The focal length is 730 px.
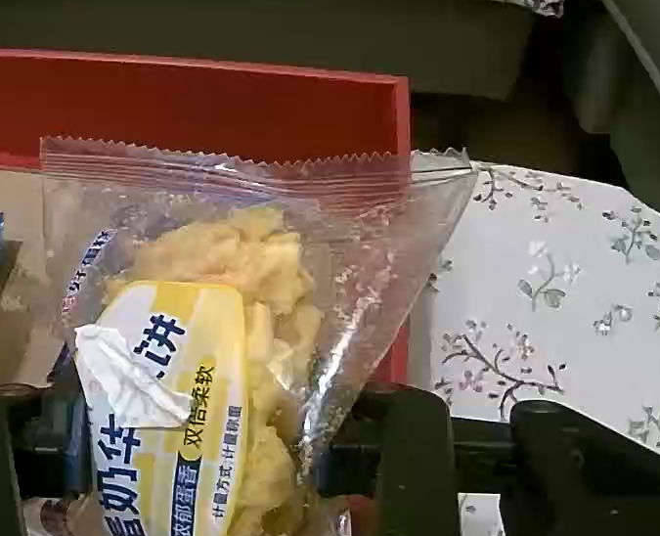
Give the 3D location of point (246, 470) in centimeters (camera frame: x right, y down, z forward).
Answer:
(-1.1, 2.9, 9.9)

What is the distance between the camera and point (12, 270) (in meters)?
0.303

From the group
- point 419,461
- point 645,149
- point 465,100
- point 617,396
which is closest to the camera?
point 419,461

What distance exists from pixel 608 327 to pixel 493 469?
9.68 inches

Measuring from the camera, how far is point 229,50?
22.23 inches

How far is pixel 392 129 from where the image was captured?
0.971ft

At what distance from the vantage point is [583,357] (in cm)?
30.3

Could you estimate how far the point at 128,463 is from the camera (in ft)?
0.321

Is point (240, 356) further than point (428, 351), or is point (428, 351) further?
point (428, 351)

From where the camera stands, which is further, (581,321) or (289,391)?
(581,321)

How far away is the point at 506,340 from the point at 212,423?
0.227 m

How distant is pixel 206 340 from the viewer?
0.343ft

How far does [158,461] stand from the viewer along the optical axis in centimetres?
9.8

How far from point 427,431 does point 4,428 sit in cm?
5.3

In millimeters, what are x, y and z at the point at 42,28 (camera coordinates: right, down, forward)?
(-228, -192, 532)

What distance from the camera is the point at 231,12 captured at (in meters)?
0.535

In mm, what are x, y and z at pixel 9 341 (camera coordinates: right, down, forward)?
(-131, 33, 280)

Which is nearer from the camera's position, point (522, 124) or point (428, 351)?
point (428, 351)

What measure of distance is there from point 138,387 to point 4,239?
248mm

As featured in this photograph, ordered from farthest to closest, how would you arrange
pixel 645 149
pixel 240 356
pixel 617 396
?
pixel 645 149 > pixel 617 396 > pixel 240 356

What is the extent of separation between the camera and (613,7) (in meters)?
0.507

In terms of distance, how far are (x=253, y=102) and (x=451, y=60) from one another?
0.329m

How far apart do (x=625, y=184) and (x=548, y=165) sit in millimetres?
99
